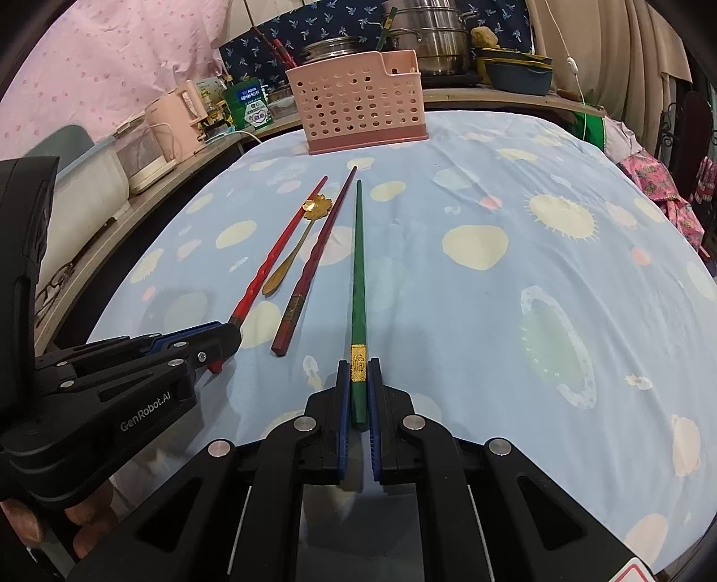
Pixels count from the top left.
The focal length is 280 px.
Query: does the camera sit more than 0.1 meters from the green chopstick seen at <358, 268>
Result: yes
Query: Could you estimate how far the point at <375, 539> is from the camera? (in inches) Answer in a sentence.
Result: In this image, the depth of the point at <375, 539> is roughly 3.0 inches.
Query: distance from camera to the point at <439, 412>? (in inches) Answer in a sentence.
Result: Relative to the camera, the point at <439, 412> sits at a depth of 4.2 inches.
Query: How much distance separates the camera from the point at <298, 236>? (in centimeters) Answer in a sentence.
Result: Measured from the camera, the point at <298, 236> is 22.2 centimeters away.
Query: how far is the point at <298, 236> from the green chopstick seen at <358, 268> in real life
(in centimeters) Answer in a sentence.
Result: The distance separating the green chopstick seen at <358, 268> and the point at <298, 236> is roughly 7.8 centimeters.
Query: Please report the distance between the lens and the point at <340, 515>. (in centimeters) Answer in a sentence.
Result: Measured from the camera, the point at <340, 515> is 8.5 centimeters away.
